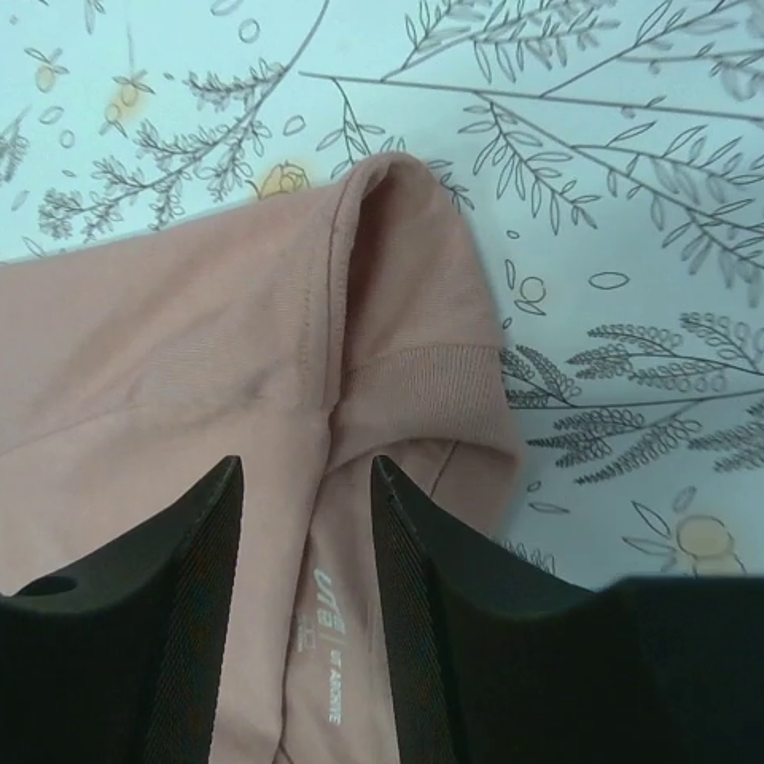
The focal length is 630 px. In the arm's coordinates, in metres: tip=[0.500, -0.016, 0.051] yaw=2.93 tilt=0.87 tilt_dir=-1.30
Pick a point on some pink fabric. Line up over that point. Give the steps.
Pink fabric: at (8, 414)
Going straight down, the gripper lands at: (352, 448)
Gap right in the image ≈ -0.156 m
Gap up in the image ≈ -0.005 m (measured in the arm's xy plane; from this camera angle, the point appears above the landing spot)
Image right, in the arm's axes = (cos(yaw), sin(yaw)) = (cos(2.93), sin(2.93)) = (-0.978, 0.210)
Image up, in the arm's axes = (-sin(yaw), cos(yaw)) = (-0.210, -0.978)
Move = gap right · image right + gap up · image up = -0.156 · (-0.978, 0.210) + (-0.005) · (-0.210, -0.978) = (0.154, -0.028) m
New position = tip + move = (0.500, -0.016) + (0.154, -0.028) = (0.654, -0.044) m
Distance to move = √(0.154² + (-0.028)²) = 0.157 m
Lined up already (within 0.02 m)? 0.157 ≥ 0.02, so no
